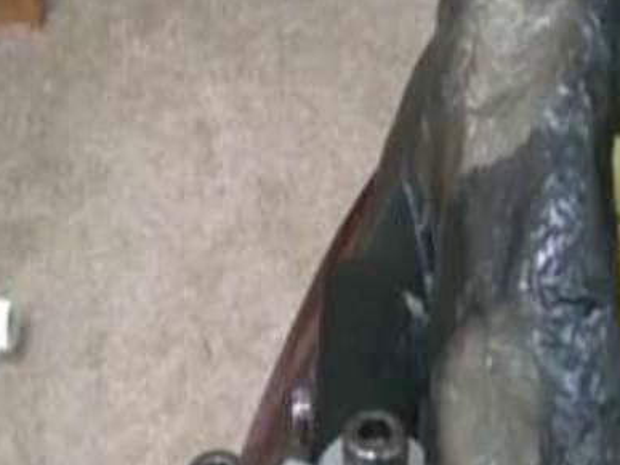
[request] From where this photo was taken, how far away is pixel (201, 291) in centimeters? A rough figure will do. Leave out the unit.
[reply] 67
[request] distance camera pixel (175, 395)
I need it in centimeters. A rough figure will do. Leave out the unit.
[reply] 61
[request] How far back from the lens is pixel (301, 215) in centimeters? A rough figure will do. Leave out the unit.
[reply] 71
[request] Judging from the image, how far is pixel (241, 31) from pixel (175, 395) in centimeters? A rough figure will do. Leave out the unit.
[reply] 37
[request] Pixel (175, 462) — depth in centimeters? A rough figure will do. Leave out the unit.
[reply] 58
